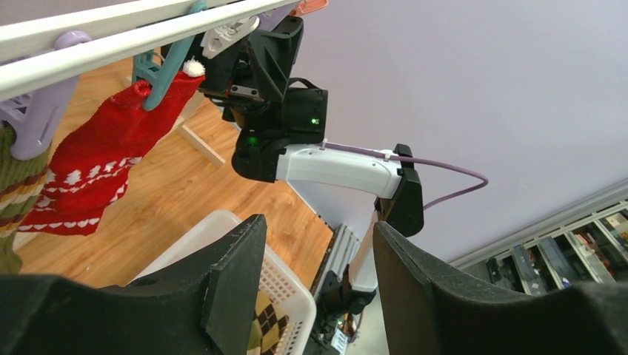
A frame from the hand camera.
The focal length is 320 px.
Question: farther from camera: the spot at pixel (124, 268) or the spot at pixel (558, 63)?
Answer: the spot at pixel (558, 63)

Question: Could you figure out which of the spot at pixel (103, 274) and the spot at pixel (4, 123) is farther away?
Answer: the spot at pixel (103, 274)

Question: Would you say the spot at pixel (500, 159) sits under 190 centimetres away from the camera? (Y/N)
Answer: Y

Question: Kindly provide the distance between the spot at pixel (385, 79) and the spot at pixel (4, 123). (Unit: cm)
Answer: 76.2 centimetres

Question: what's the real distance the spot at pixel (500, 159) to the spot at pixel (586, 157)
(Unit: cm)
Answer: 18.1 centimetres

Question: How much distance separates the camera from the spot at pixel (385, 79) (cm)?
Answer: 79.9 centimetres

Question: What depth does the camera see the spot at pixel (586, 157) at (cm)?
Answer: 74.7 centimetres

